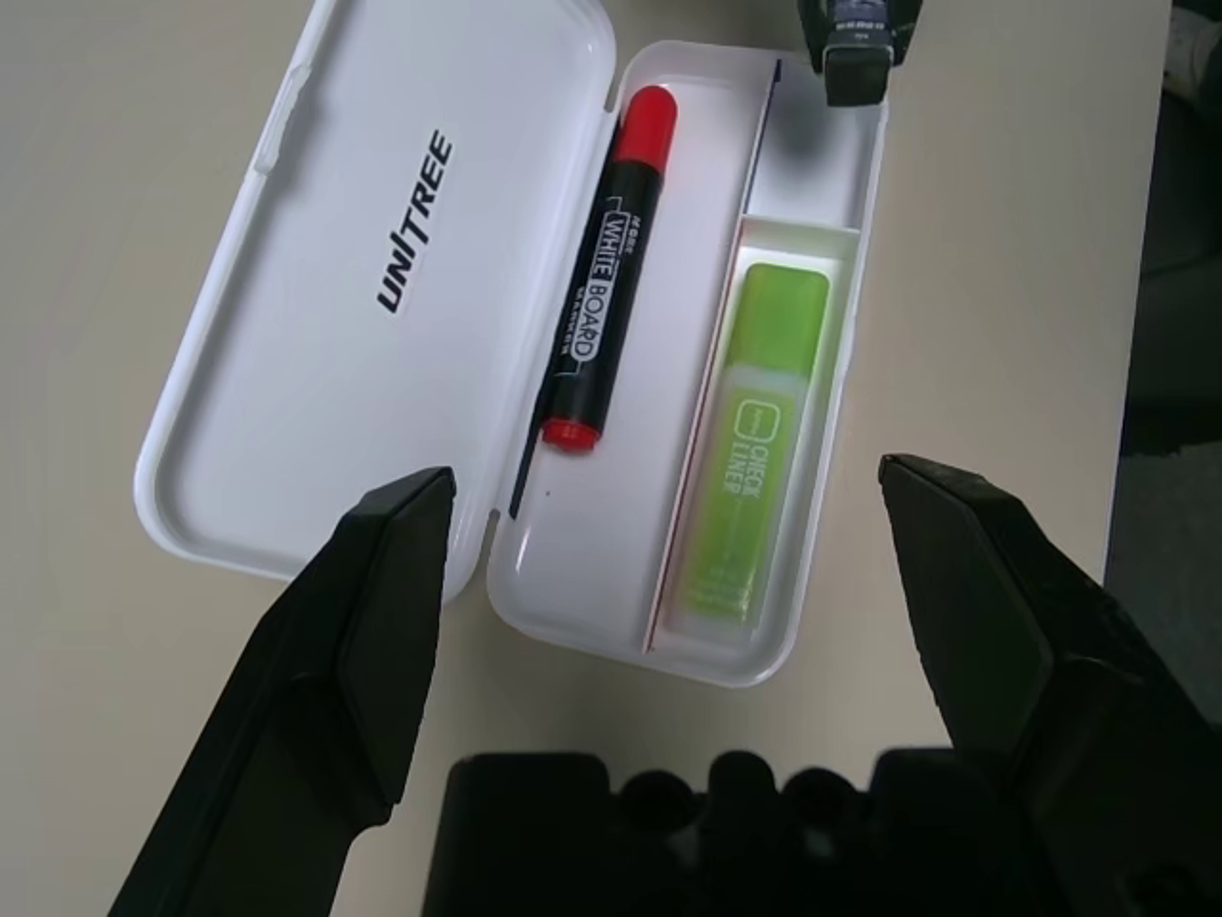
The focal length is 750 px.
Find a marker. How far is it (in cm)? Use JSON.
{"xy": [592, 333], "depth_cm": 22.3}
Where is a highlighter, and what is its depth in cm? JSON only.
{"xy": [728, 535], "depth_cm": 20.6}
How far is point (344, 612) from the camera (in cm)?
8.3
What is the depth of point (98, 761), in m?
0.22
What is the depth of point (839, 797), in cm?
6.0
